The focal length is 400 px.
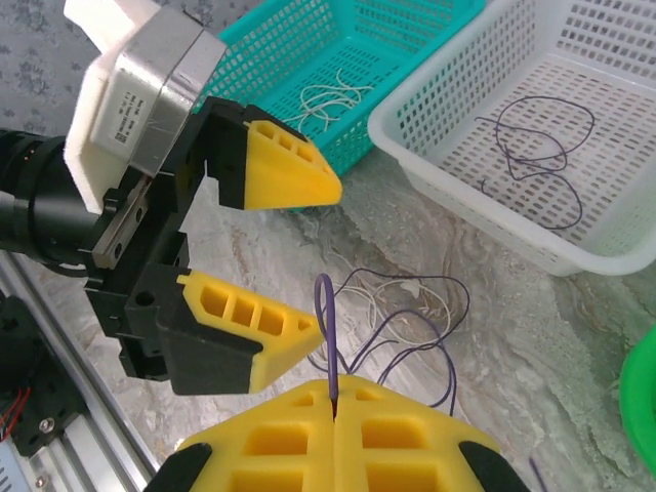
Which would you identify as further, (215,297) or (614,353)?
(614,353)

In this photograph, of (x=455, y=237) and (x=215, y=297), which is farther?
(x=455, y=237)

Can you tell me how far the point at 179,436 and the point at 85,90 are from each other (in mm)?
355

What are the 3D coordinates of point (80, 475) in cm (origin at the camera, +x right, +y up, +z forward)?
(-24.0, -22.1, 38.2)

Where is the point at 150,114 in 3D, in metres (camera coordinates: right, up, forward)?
(-0.057, 0.042, 0.125)

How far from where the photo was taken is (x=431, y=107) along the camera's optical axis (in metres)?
0.44

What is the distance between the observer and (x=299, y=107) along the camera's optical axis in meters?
0.56

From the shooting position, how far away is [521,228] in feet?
1.01

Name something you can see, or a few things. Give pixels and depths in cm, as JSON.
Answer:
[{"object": "silver labelled block", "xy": [155, 77], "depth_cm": 11.7}]

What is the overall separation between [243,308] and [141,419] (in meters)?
0.33

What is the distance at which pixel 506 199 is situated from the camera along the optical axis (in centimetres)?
43.2

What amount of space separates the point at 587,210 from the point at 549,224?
0.04 m

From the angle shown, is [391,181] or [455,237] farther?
[391,181]

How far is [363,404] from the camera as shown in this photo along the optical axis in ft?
0.25

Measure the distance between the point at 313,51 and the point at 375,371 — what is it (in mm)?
476

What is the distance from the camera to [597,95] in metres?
0.48

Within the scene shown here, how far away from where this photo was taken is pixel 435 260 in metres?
0.42

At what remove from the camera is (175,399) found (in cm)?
40.1
